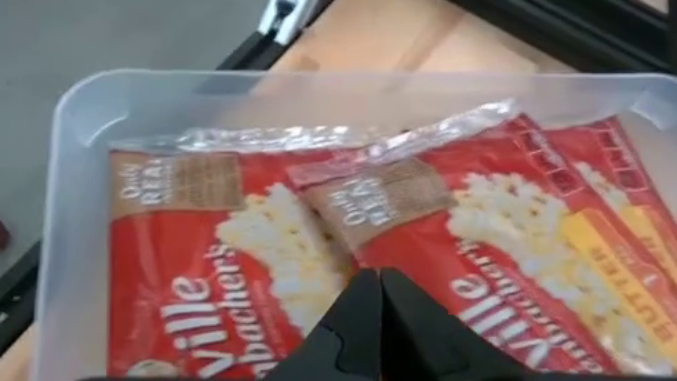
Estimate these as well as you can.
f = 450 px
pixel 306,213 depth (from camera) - 15.3 cm.
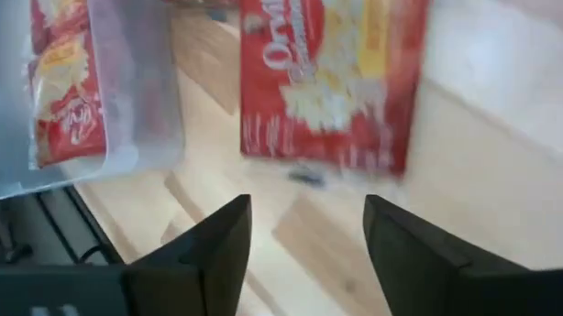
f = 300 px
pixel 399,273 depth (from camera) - 8.1 cm.
